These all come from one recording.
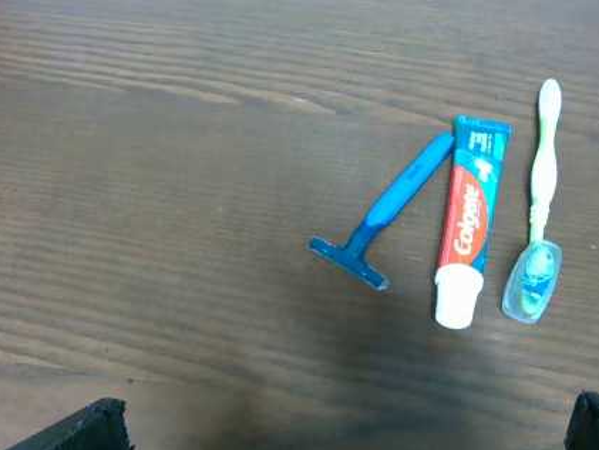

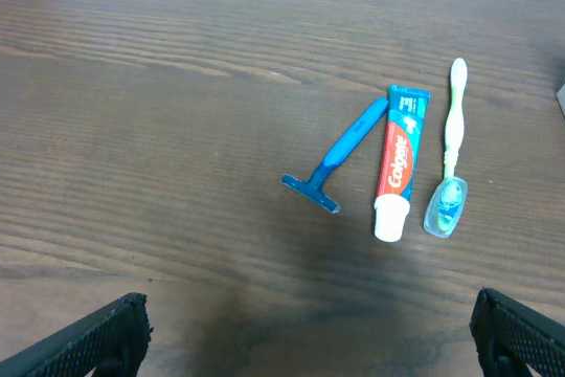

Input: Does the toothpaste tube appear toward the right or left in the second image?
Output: right
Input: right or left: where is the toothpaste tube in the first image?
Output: right
